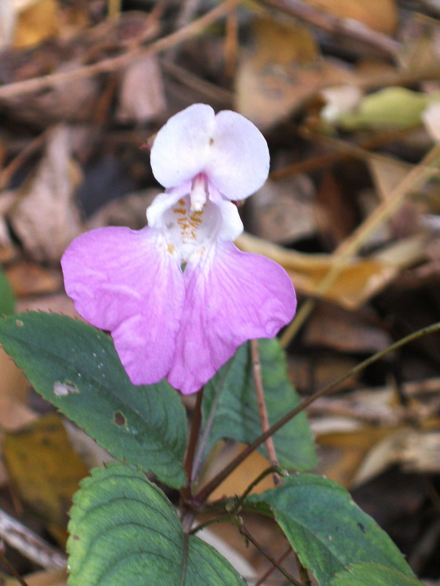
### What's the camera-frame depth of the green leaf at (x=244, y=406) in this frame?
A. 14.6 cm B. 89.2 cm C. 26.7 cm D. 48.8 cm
A

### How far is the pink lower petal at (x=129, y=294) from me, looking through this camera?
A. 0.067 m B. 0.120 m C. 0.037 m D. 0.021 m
B

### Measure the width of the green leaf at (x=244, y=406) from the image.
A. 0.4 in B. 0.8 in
B

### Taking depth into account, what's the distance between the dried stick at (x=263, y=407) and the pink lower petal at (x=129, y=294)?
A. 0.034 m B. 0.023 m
A

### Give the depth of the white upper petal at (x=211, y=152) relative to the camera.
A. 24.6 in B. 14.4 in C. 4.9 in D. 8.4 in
C

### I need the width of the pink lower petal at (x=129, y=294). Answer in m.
0.014 m

